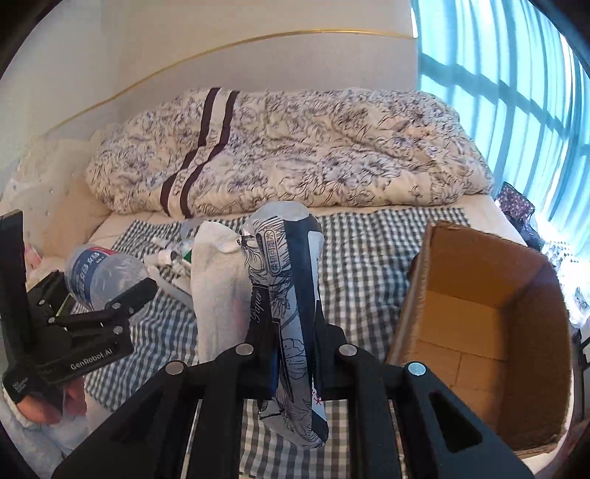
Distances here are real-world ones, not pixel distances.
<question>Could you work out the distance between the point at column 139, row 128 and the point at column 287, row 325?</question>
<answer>110.8 cm.</answer>
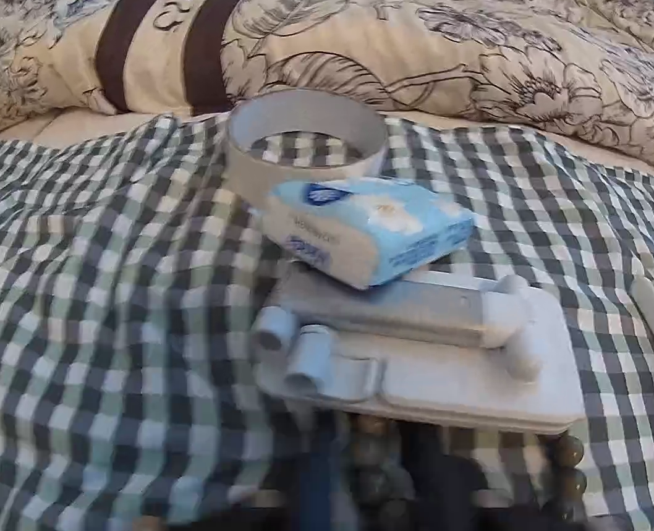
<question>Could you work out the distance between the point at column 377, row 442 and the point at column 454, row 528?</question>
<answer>4.8 cm.</answer>
